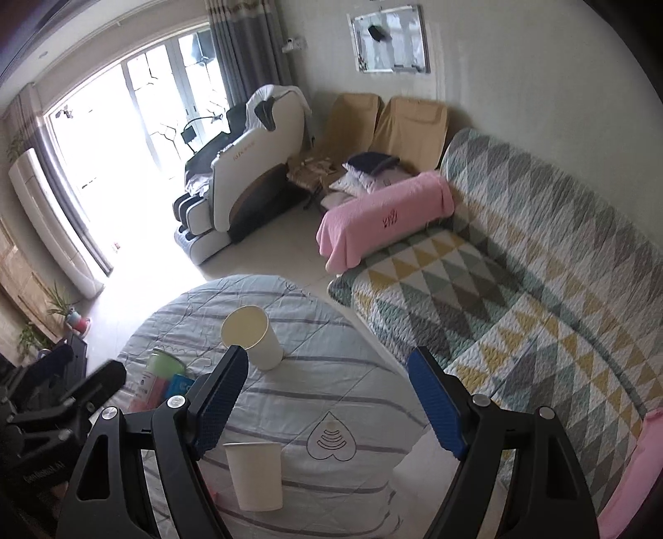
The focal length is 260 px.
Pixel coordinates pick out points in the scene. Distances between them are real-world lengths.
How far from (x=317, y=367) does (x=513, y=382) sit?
0.615m

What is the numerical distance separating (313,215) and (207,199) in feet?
2.770

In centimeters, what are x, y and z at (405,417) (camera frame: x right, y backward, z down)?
(11.4, -32.5, 19.3)

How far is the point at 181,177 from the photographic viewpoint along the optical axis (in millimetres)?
2305

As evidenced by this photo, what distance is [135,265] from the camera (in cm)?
202.6

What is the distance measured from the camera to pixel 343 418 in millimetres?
308

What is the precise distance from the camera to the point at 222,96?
1.987 m

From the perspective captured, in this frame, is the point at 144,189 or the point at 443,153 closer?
the point at 443,153

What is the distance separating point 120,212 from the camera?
2228mm

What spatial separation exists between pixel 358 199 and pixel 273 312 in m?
0.661

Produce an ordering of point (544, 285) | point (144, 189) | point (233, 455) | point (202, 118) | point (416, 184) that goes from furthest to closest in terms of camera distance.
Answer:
point (144, 189)
point (202, 118)
point (416, 184)
point (544, 285)
point (233, 455)

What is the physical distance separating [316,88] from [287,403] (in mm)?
2496

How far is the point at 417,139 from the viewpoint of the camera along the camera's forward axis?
1.171m

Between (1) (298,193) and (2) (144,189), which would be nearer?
(1) (298,193)

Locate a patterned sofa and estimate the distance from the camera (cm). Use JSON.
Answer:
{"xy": [518, 290], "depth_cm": 79.6}

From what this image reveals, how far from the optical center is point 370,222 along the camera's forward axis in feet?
2.968

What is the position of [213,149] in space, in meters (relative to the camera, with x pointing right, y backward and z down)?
(-0.979, -1.826, -1.159)

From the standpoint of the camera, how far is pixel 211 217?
1.649 meters
